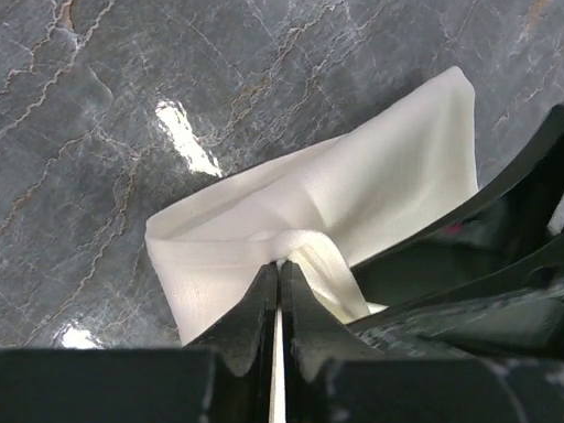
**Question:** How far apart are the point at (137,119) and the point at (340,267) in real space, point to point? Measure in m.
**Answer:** ~0.10 m.

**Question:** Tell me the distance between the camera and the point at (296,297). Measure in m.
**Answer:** ~0.11 m.

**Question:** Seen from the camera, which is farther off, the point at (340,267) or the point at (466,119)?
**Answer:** The point at (466,119).

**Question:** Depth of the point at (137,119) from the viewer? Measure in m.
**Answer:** ~0.17 m.

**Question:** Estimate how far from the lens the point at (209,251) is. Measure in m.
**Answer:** ~0.17 m.

